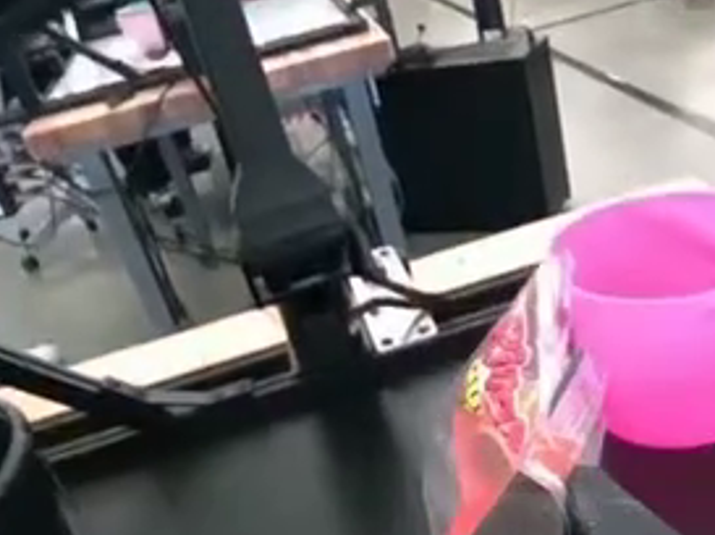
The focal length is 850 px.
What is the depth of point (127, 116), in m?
1.91
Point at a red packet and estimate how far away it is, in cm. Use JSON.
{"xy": [532, 389], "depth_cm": 11.6}
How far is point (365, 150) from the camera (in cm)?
194.8
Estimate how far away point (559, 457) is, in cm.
10.7
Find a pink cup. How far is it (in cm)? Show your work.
Location: (682, 276)
Endpoints: (663, 196), (710, 440)
Size in the image = sqrt((710 - 663)**2 + (440 - 196)**2) = 248 px
Physical size ~ 17.0 cm
Distance from the camera = focal length * physical size / size in the image = 850 * 17.0 / 248 = 58.3 cm
